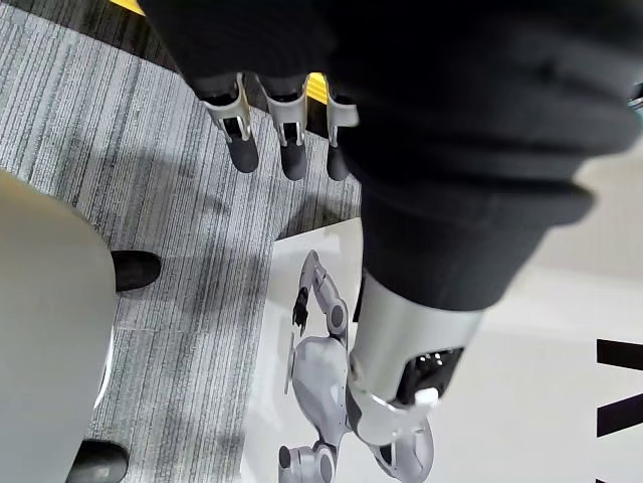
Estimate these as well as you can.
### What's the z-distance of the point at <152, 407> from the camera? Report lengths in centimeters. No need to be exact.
52 cm

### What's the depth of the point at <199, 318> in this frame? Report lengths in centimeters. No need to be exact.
56 cm

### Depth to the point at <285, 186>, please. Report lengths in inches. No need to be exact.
27 in

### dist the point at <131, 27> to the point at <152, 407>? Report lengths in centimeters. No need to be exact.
71 cm

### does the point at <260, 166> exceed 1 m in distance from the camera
no

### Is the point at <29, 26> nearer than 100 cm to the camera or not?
yes

